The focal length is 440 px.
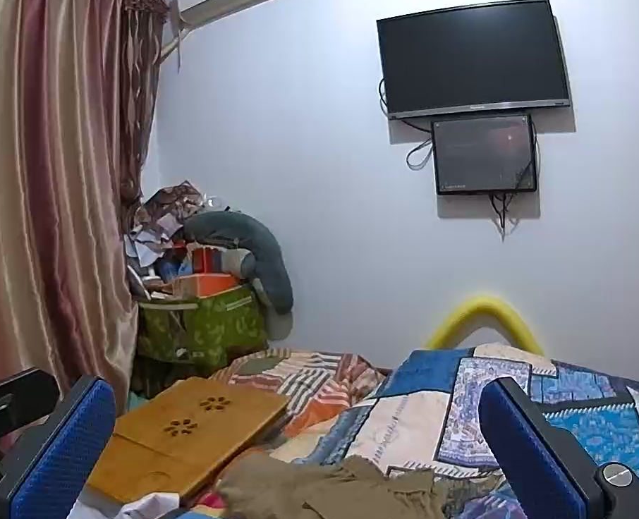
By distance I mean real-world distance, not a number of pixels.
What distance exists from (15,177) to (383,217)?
1569 mm

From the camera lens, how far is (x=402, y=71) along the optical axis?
161.8cm

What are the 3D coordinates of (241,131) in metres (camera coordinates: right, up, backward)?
(-0.383, 0.638, -2.084)

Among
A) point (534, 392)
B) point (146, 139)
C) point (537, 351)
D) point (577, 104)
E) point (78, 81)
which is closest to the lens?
point (534, 392)

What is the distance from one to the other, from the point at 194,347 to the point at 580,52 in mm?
2003

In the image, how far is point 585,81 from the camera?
1351 millimetres

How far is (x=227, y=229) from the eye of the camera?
197.4 centimetres

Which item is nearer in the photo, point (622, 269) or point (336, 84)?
point (622, 269)

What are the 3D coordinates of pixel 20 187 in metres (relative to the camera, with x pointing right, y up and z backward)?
(-1.227, 0.300, -1.473)

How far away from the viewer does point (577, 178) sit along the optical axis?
1435 millimetres

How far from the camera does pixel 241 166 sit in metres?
2.11

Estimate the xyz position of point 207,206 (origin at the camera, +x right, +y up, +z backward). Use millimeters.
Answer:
(-566, 268, -2156)

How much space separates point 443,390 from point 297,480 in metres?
0.43

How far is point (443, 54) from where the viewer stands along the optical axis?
1.53m

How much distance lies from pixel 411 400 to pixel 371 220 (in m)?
1.08

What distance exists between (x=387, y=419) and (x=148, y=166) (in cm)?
201.4

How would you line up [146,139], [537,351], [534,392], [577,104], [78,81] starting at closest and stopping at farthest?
1. [534,392]
2. [577,104]
3. [537,351]
4. [78,81]
5. [146,139]

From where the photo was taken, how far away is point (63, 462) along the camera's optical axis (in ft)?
0.27

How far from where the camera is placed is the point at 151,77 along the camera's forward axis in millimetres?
2171

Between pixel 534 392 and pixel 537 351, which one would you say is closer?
pixel 534 392

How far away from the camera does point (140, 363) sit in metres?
2.02

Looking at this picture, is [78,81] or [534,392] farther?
[78,81]

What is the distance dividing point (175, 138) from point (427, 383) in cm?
196.5
